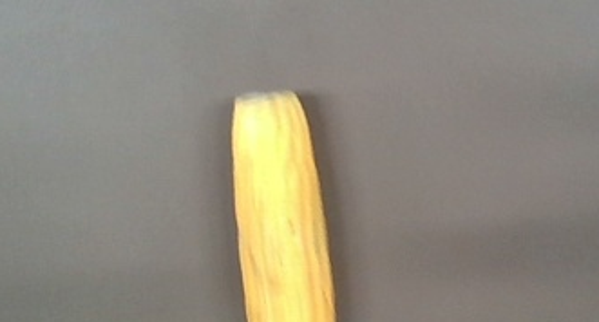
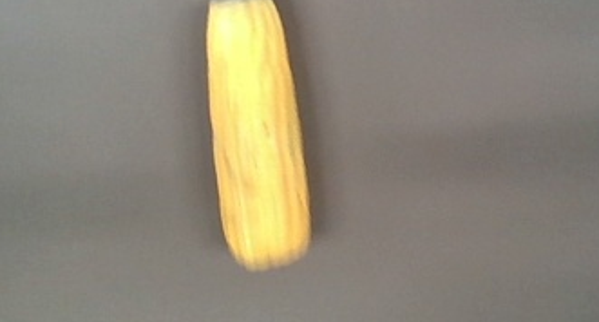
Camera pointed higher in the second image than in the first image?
No

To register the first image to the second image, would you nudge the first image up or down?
Up

